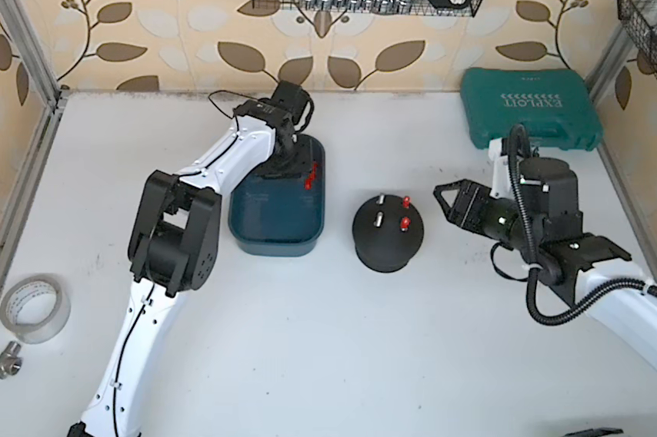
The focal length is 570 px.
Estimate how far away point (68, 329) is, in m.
0.905
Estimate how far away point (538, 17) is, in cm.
111.5
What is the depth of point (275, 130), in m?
0.805
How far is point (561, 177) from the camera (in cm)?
65.1
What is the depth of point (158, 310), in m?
0.659
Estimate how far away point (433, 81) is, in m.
1.240
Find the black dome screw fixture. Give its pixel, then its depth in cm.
(375, 257), 94.0 cm
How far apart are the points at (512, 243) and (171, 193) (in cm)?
43.4
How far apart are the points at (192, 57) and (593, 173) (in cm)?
83.8
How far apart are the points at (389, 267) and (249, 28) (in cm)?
53.7
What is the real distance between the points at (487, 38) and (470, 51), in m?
0.044
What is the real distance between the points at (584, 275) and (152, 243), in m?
0.477
